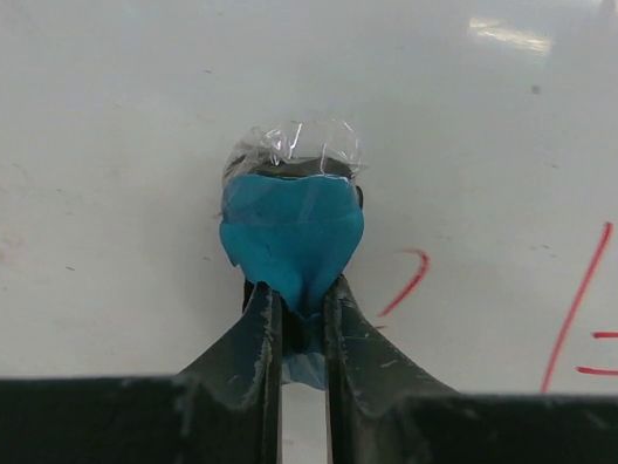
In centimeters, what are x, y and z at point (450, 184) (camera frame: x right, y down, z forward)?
(4.2, -1.4, 14.9)

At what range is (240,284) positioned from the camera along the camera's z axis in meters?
0.17

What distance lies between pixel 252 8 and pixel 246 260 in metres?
0.07

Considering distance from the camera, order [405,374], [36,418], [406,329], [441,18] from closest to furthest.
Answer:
[36,418] → [405,374] → [441,18] → [406,329]

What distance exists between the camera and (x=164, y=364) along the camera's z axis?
192mm

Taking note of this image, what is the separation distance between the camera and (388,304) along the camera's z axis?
17.0 centimetres

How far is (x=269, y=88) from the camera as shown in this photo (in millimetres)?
142

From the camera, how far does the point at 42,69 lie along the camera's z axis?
0.476 feet

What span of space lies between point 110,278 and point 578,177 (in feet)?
0.51

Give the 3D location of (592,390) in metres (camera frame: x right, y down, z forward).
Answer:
(0.100, 0.056, 0.178)

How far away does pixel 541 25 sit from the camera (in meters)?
0.13

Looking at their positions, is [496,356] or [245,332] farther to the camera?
[496,356]

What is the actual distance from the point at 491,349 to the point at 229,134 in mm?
114

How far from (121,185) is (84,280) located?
4.2 cm

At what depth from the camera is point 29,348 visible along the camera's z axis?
0.643 feet

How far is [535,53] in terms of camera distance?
0.13 m

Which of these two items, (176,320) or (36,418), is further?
(176,320)
